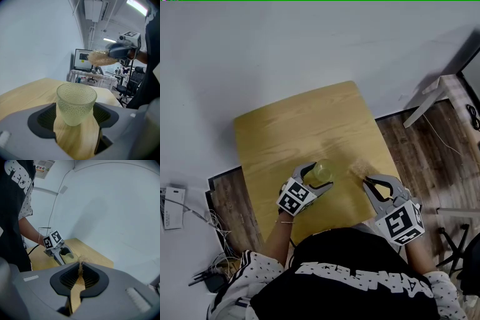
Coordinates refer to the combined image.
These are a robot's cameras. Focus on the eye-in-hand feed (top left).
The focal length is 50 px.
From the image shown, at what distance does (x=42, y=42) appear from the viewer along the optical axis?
281mm

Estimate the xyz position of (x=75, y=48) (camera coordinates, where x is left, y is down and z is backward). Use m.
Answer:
(0.122, -0.885, -1.187)

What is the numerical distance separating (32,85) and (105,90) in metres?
0.541

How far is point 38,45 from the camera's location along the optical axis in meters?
0.254

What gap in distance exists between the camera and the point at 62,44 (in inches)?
23.50

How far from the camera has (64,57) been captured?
0.758 m

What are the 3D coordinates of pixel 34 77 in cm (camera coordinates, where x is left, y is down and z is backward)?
(38.6, -1.8, -30.0)

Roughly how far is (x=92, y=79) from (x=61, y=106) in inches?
120.70

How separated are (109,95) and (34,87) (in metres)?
0.503

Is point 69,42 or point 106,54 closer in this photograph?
point 106,54

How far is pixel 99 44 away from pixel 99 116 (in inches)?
215.30

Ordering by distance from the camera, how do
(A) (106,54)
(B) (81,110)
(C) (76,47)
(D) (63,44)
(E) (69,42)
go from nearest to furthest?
(B) (81,110) → (A) (106,54) → (D) (63,44) → (E) (69,42) → (C) (76,47)

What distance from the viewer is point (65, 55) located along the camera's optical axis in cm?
76.0

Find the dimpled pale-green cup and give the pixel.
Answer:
(76,103)

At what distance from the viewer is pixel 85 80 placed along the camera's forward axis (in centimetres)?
289.1

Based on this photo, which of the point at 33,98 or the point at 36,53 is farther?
the point at 36,53

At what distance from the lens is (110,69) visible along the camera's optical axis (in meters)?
3.500

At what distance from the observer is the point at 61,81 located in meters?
0.402
